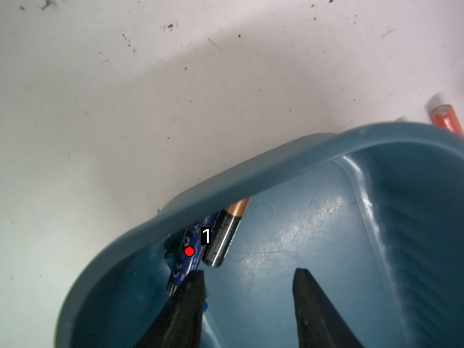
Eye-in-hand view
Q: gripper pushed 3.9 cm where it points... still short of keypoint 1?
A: no
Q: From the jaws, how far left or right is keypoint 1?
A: 3.5 cm left
